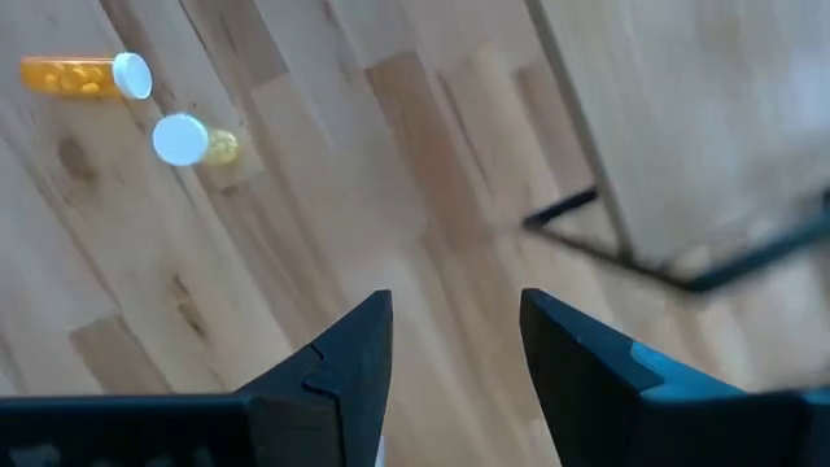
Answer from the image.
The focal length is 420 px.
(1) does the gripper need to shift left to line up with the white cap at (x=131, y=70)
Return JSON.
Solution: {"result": true}
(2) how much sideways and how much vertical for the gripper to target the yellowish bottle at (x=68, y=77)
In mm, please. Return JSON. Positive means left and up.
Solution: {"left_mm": 230, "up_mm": 56}
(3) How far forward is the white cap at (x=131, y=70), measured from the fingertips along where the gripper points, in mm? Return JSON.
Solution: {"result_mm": 175}
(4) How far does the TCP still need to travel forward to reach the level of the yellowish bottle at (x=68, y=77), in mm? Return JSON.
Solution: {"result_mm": 177}
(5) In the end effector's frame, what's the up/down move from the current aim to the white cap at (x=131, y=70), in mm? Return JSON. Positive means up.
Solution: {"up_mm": 59}
